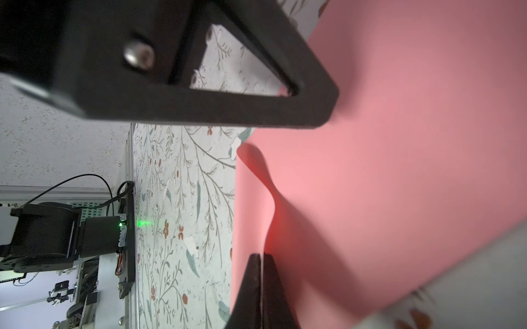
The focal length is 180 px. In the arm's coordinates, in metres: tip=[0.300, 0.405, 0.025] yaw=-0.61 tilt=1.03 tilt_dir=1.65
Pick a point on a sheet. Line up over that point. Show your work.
Sheet: pixel (385, 170)
Where the gripper would land: (268, 263)
Gap right in the picture ≈ 0.059 m
Gap up in the picture ≈ 0.038 m
Picture right, in the arm's axes = (cos(yaw), sin(yaw)) = (cos(-0.61), sin(-0.61)) = (0.820, -0.573)
Picture up, in the arm's axes = (-sin(yaw), cos(yaw)) = (0.573, 0.820)
Move = gap right × picture right + gap up × picture up = 0.059 × (0.820, -0.573) + 0.038 × (0.573, 0.820) = (0.070, -0.003) m
Goal = tip + move = (0.300, 0.405) + (0.070, -0.003) = (0.370, 0.402) m
Distance to move = √(0.070² + (-0.003)²) = 0.070 m
Lined up before the move (within 0.02 m)? 0.070 ≥ 0.02, so no
